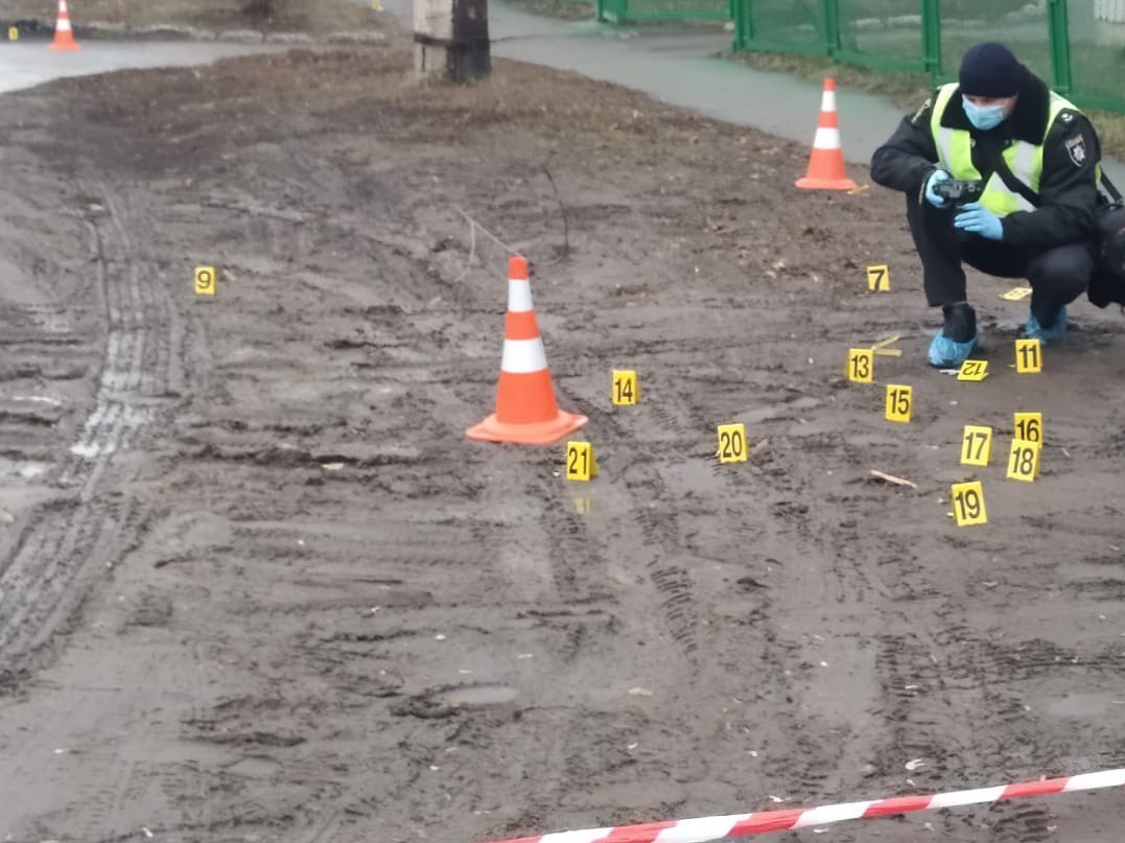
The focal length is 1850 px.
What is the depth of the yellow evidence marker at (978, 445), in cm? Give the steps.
Edges: (976, 425), (977, 466)
Actual span across the line of sight ≈ 14.0 cm
Span in pixels = √((977 - 976)² + (466 - 425)²) = 41 px
Distance from the camera = focal length · actual span / span in pixels = 1850 · 14.0 / 41 = 631.7 cm
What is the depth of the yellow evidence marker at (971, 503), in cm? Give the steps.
Edges: (969, 481), (969, 526)
Actual span across the line of sight ≈ 14.0 cm
Span in pixels = 526 - 481 = 45 px
Distance from the camera = focal length · actual span / span in pixels = 1850 · 14.0 / 45 = 575.6 cm
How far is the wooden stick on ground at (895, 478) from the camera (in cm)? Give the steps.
Edges: (868, 473), (916, 487)
Actual span across the line of sight ≈ 16.7 cm
Span in pixels = √((916 - 868)² + (487 - 473)²) = 50 px
Distance from the camera = focal length · actual span / span in pixels = 1850 · 16.7 / 50 = 617.9 cm
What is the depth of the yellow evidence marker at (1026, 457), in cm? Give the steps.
Edges: (1027, 440), (1020, 480)
Actual span across the line of sight ≈ 13.7 cm
Span in pixels = √((1027 - 1020)² + (480 - 440)²) = 41 px
Distance from the camera = focal length · actual span / span in pixels = 1850 · 13.7 / 41 = 618.2 cm
